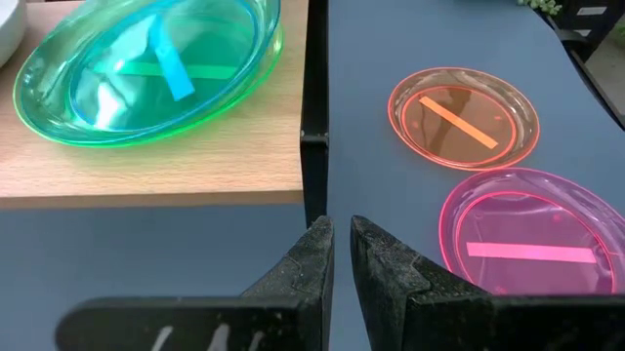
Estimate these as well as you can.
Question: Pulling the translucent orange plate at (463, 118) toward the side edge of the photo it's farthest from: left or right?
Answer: left

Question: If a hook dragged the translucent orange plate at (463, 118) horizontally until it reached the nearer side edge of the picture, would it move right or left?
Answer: right

